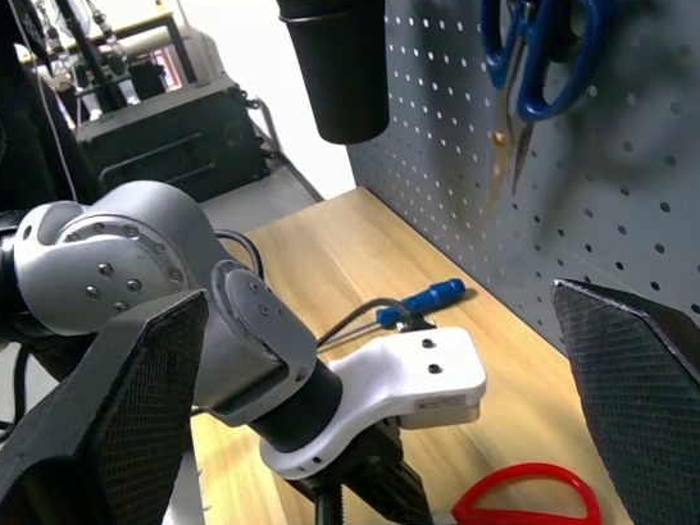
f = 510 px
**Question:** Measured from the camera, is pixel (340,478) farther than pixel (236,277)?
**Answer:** yes

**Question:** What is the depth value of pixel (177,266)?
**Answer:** Relative to the camera, pixel (177,266) sits at a depth of 202 mm.

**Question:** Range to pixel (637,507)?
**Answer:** The distance between the camera and pixel (637,507) comes out to 77 mm.

